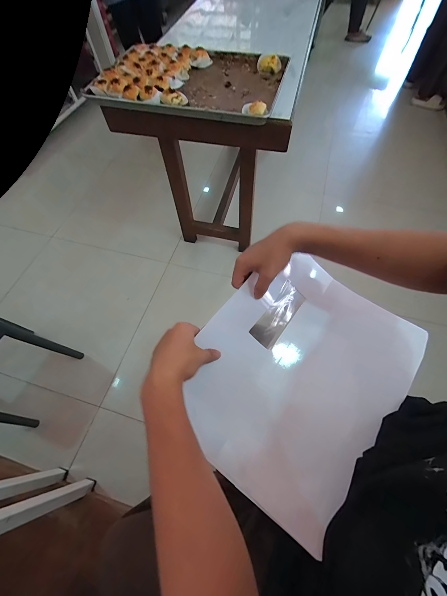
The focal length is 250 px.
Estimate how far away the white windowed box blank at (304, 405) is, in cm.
41.8
